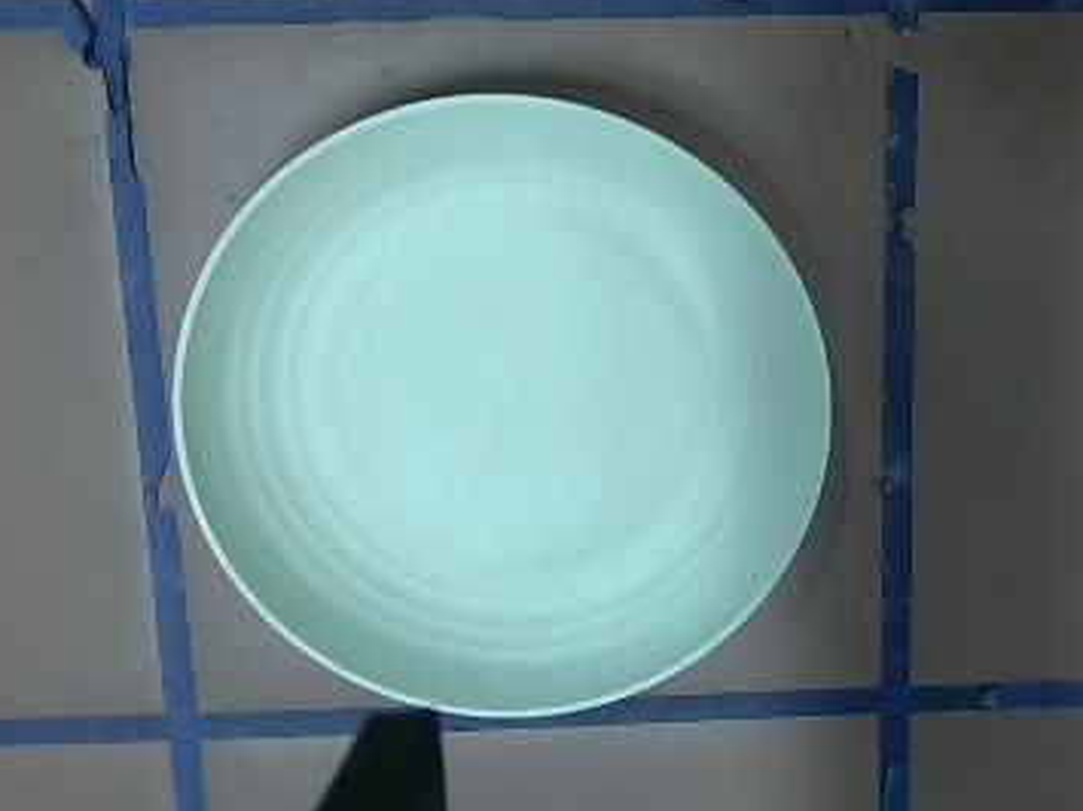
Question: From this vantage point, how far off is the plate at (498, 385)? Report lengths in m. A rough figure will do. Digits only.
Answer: 0.46

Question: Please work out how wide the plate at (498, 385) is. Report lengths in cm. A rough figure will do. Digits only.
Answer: 20

